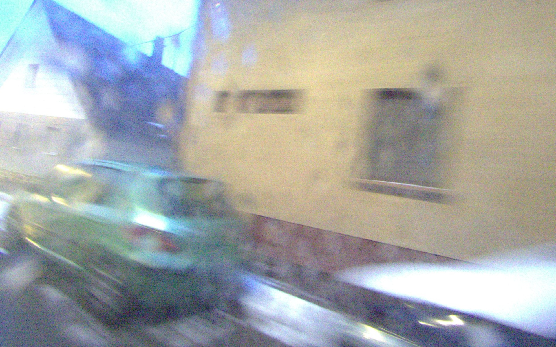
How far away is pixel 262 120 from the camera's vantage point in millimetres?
5584

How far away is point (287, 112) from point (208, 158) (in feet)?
6.56

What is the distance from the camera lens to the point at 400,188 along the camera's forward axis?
438cm

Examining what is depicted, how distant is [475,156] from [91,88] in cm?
1200

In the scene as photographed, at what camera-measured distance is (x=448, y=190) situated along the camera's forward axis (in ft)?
13.4

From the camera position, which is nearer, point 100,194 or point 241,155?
point 100,194

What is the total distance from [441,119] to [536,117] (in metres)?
1.10

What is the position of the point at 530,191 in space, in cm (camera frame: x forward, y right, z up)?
(369, 324, -12)

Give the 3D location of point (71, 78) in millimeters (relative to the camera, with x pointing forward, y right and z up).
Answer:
(10156, -7393, 3520)

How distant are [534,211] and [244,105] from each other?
16.2 feet

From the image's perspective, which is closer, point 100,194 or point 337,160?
point 100,194

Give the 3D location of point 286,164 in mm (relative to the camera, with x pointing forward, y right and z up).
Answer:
(5323, 135, 291)

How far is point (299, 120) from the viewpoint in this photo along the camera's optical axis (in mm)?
5205

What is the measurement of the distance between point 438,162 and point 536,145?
1133mm

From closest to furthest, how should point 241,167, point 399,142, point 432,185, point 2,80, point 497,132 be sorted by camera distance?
point 497,132
point 432,185
point 399,142
point 241,167
point 2,80

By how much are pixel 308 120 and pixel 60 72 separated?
34.8ft

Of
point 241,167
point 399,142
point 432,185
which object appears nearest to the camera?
point 432,185

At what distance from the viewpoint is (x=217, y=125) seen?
6.11 metres

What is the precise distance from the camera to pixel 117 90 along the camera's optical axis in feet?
38.8

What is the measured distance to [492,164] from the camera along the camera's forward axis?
388 centimetres

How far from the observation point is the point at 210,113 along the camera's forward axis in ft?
20.5

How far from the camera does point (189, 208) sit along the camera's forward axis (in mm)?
3409
